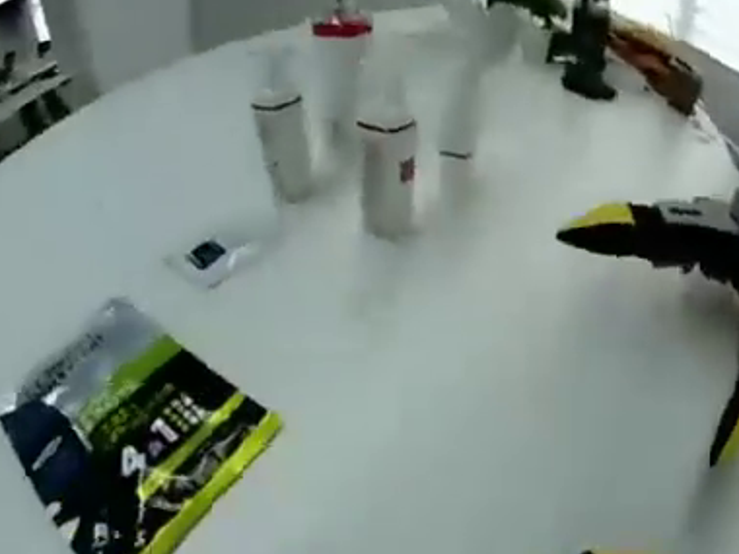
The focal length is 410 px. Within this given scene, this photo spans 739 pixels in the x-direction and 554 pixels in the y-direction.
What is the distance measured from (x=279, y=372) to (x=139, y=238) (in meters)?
0.220

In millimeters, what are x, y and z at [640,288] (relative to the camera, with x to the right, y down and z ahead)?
(249, -4, 323)

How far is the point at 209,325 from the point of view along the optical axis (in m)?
0.284

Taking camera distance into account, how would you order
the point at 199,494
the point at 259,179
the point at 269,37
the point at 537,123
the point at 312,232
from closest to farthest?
1. the point at 199,494
2. the point at 312,232
3. the point at 259,179
4. the point at 537,123
5. the point at 269,37

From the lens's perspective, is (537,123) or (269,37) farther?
(269,37)

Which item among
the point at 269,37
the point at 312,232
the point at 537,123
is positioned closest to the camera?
the point at 312,232

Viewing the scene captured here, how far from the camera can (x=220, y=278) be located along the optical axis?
1.039 feet

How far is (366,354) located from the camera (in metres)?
0.267

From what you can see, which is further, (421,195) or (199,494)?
(421,195)

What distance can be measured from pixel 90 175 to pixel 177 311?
331mm

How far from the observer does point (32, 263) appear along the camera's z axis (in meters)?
0.344

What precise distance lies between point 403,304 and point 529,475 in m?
0.148

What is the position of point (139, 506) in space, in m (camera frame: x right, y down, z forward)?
(-0.137, 0.127, 0.185)

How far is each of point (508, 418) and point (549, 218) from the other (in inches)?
8.94

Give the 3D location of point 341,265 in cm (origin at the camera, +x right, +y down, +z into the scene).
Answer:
(-2.2, -0.9, 32.7)

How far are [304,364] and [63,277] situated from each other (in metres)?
0.274

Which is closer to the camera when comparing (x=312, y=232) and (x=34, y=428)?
(x=34, y=428)

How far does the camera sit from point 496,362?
265 mm

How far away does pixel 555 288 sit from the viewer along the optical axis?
31.5 cm

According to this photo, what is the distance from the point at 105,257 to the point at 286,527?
30.6 centimetres

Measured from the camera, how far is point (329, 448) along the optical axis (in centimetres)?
22.2

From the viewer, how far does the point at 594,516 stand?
188 mm

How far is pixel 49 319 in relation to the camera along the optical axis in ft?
0.949
